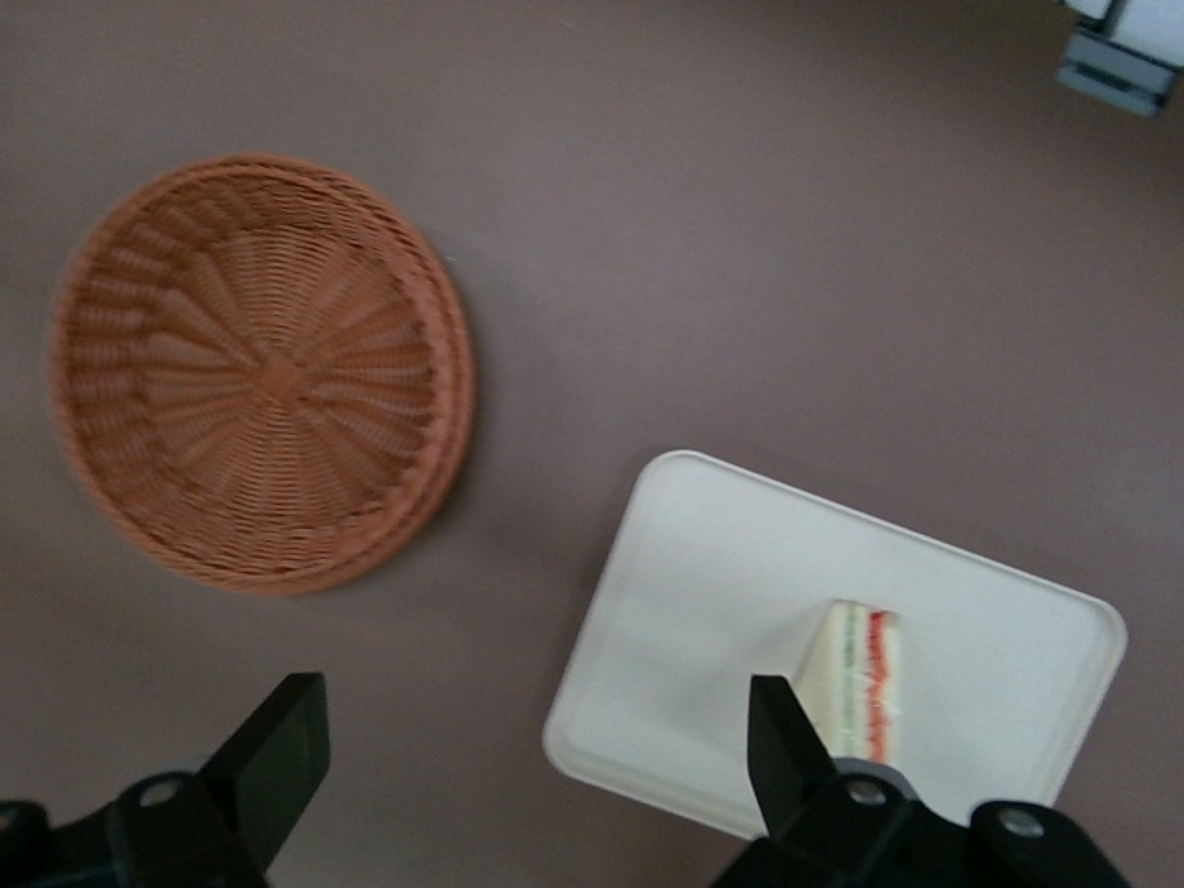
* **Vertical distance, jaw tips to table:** 36.7 centimetres
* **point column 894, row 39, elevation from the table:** 0.0 centimetres
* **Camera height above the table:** 52.4 centimetres
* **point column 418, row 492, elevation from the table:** 5.0 centimetres
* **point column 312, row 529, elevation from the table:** 1.5 centimetres
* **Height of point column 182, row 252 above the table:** 1.8 centimetres
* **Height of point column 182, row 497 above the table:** 2.0 centimetres
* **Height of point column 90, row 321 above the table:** 4.0 centimetres
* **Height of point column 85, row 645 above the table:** 0.0 centimetres
